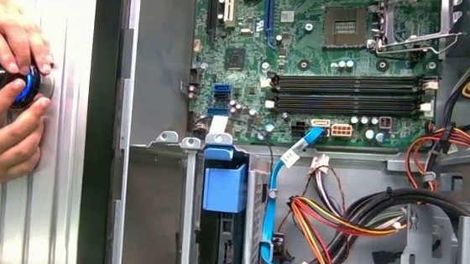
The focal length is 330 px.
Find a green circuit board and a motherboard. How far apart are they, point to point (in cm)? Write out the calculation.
Green circuit board: pixel (238, 58), depth ≈ 34.8 cm
Motherboard: pixel (304, 45), depth ≈ 33.6 cm
Offset in the image plane ≈ 6.7 cm
Depth offset = 34.8 - 33.6 = 1.2 cm
Distance = √(offset in the image plane² + depth offset²) = √(6.7² + 1.2²) = 6.8 cm
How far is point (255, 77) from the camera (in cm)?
34.5
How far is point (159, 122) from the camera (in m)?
0.30
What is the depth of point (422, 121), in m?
0.31
